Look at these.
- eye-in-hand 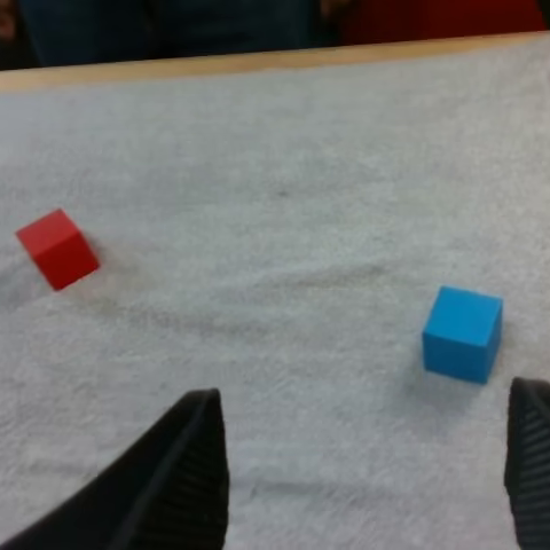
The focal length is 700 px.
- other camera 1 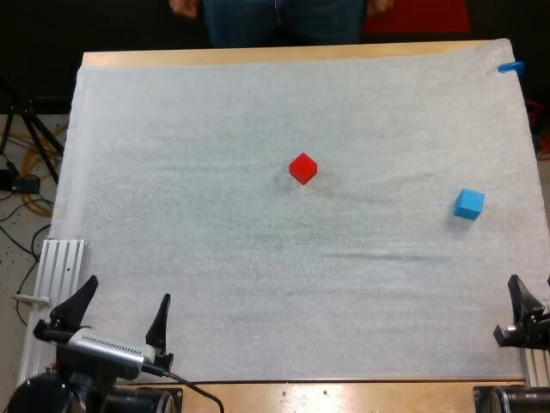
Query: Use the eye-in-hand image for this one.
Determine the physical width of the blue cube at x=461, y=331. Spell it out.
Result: five centimetres
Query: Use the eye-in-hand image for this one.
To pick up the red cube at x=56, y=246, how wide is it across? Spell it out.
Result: four centimetres
